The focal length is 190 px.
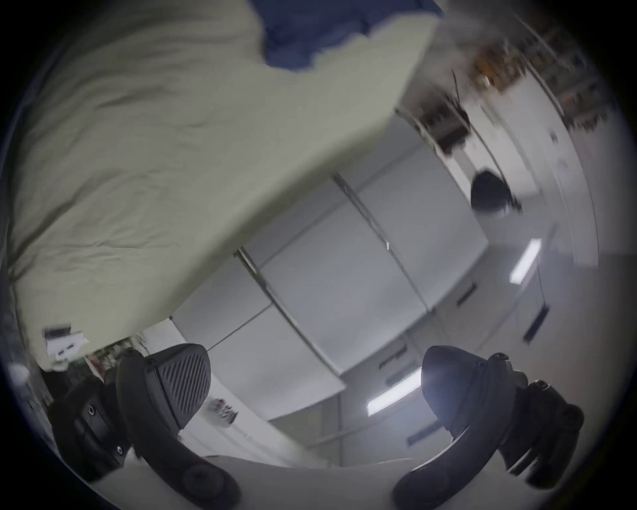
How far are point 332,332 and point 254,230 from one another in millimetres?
1061

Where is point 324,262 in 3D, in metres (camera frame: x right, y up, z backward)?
(0.044, -0.051, -1.502)

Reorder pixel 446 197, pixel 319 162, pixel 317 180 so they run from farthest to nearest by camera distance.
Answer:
pixel 446 197 → pixel 317 180 → pixel 319 162

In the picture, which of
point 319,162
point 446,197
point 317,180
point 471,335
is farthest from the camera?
point 471,335

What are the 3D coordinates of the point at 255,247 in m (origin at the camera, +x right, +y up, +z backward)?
(-0.521, 0.065, -1.510)

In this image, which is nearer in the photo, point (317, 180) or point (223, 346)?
point (317, 180)

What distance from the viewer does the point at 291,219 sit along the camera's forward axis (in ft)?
4.874

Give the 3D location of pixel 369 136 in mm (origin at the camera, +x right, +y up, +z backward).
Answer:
(265, 627, -843)

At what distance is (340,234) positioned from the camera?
1.483m

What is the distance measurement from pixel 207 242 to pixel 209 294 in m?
1.060

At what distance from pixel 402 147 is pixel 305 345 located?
6.474ft

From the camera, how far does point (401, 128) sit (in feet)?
4.570

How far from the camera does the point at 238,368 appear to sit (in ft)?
5.228

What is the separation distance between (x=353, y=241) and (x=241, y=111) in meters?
1.283

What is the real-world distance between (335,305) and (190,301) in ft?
4.620

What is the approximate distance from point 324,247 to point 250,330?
0.999 m

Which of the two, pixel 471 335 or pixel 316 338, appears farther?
pixel 471 335

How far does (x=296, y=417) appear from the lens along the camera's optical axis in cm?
583.0

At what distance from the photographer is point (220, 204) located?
56.4 cm

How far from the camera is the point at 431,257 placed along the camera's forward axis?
57.59 inches

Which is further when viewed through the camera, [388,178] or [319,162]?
[388,178]

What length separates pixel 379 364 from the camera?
6.129 meters

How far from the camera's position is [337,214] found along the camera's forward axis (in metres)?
1.473
